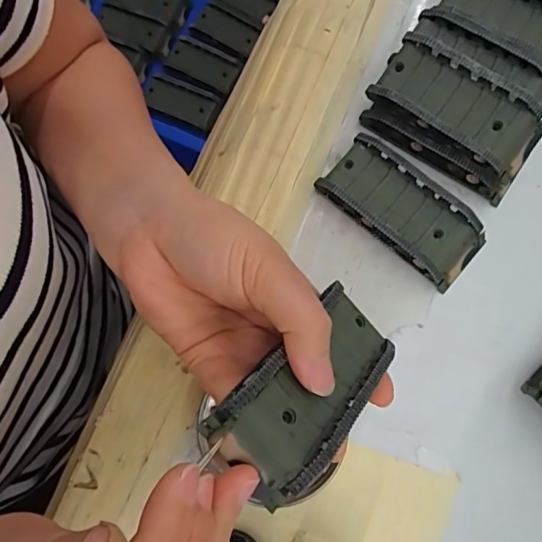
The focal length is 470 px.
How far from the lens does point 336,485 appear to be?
0.845 feet

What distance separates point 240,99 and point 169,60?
319mm

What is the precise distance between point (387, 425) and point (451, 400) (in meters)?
0.039

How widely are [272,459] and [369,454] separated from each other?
4.17 inches

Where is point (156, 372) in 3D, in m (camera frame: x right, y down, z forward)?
(-0.065, 0.058, 0.271)

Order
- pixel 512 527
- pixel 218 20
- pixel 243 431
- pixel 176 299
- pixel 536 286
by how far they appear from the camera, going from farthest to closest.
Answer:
1. pixel 218 20
2. pixel 536 286
3. pixel 512 527
4. pixel 176 299
5. pixel 243 431

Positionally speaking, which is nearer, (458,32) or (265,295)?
(265,295)

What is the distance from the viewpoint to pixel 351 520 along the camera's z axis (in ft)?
0.835

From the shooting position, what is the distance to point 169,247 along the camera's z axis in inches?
8.01

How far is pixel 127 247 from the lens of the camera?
0.698 feet

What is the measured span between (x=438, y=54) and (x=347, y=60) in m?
0.059

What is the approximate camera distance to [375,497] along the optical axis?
257 mm

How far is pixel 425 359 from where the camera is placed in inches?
10.72

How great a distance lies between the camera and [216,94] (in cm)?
55.1

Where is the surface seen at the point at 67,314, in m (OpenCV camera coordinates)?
(-0.120, 0.026, 0.281)

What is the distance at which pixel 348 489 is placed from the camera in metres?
0.258

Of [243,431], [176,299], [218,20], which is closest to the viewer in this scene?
[243,431]

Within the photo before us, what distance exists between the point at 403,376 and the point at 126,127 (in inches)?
8.25

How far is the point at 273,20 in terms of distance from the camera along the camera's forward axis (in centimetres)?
32.4

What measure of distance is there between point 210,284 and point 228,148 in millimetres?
126

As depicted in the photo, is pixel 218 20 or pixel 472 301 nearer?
pixel 472 301

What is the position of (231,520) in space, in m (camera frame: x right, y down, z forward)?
(-0.014, 0.087, 0.165)

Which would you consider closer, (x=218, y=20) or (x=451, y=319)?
(x=451, y=319)
